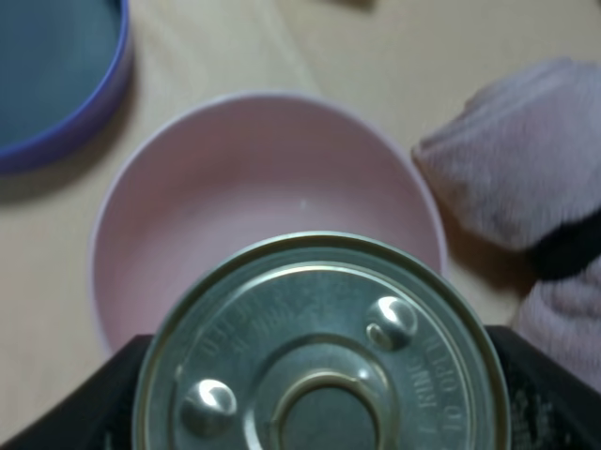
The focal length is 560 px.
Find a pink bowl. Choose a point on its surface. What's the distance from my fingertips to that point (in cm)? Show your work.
Where the fingertips would meet: at (321, 373), depth ≈ 12.0 cm
Pink bowl: at (253, 178), depth ≈ 29.6 cm
Forward = object depth - fingertip depth = 29.6 - 12.0 = 17.6 cm
Right of the fingertips ≈ -2.9 cm
Down from the fingertips ≈ -5.7 cm
Straight-line distance = sqrt(forward^2 + right^2 + down^2) = sqrt(17.6^2 + (-2.9)^2 + (-5.7)^2) = 18.7 cm
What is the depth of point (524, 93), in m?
0.263
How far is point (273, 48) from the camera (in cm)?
33.0
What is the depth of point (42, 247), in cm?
29.0
